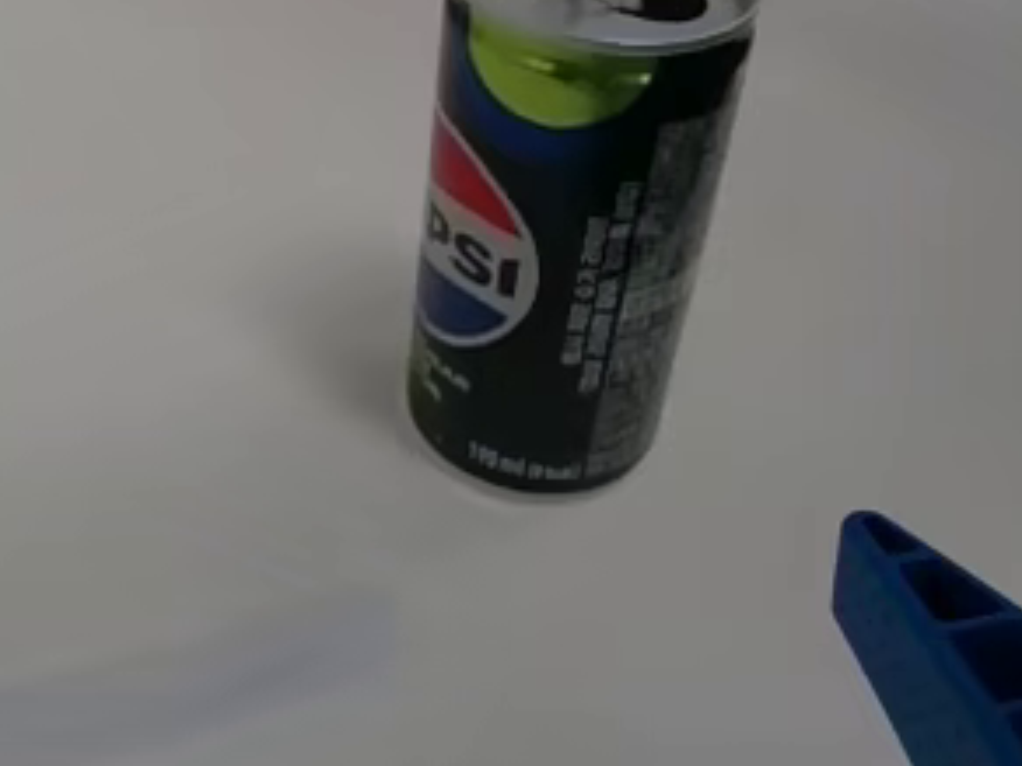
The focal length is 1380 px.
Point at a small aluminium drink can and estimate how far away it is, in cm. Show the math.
Location: (586, 208)
Edge pixels: (429, 178), (709, 221)
Size in pixels = sqrt((709 - 429)**2 + (221 - 178)**2) = 283 px
True size ~ 5.0 cm
Distance from the camera = focal length * true size / size in pixels = 1380 * 5.0 / 283 = 24.4 cm
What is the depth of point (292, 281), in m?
0.325
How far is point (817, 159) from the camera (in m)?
0.374
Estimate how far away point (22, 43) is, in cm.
41.4
